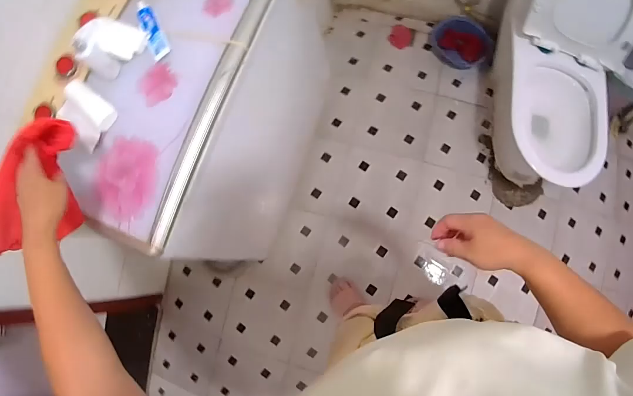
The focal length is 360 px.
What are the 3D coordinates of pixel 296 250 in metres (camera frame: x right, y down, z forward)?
(-0.077, 0.197, 1.362)

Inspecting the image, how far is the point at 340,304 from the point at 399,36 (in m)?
1.115

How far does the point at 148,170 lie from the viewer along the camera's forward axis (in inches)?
24.17

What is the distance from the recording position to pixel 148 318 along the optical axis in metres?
1.394

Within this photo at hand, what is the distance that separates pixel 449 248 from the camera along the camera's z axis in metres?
0.430

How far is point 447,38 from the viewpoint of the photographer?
1.345m

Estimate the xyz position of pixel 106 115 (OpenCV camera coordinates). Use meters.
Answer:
(-0.416, -0.168, 0.620)

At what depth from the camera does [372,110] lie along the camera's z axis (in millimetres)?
1399

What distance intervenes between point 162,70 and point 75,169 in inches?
10.93

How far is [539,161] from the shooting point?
96.7 centimetres

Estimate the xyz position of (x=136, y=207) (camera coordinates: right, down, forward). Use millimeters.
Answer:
(-330, 16, 605)

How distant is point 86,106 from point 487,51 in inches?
55.92

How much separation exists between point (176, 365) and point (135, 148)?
1.127 m

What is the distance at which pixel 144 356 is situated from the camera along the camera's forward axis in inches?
54.20

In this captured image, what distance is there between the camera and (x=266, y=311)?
4.394 ft

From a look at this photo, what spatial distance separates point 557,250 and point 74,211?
4.956 ft

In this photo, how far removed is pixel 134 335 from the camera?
4.579ft
